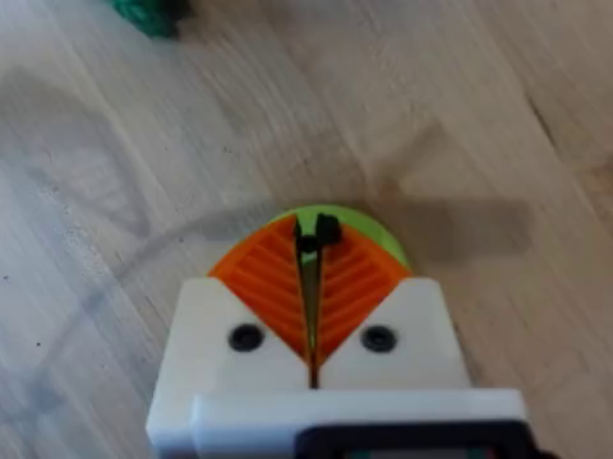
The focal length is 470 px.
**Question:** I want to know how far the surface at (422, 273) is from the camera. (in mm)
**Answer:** Estimated at 253 mm.

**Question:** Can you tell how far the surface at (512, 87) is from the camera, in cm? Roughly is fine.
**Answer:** The camera is 26 cm from the surface at (512, 87).

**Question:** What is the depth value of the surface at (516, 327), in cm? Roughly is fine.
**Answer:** Its depth is about 26 cm.

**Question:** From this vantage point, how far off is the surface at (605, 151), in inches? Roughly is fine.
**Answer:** 10 in from the camera.

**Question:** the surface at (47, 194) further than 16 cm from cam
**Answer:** Yes.

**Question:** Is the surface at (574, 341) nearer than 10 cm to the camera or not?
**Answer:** No.

